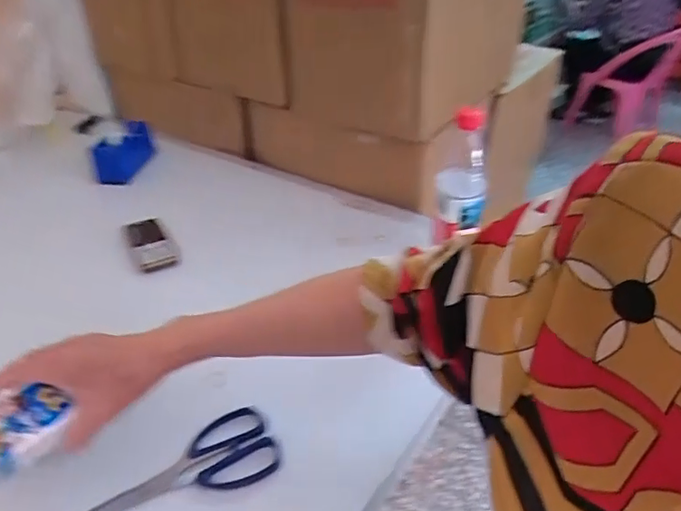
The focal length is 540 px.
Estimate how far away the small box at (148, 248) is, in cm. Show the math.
Opposite edges: (144, 219), (159, 269)
Actual span ≈ 7.9 cm
Apparent span = sqrt((159 - 144)^2 + (269 - 219)^2) = 52 px
Depth = focal length * actual span / apparent span = 540 * 7.9 / 52 = 82.0 cm
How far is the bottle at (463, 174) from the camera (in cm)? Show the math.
Opposite edges: (462, 107), (459, 230)
Actual span ≈ 16.2 cm
Apparent span = sqrt((462 - 459)^2 + (230 - 107)^2) = 123 px
Depth = focal length * actual span / apparent span = 540 * 16.2 / 123 = 71.1 cm
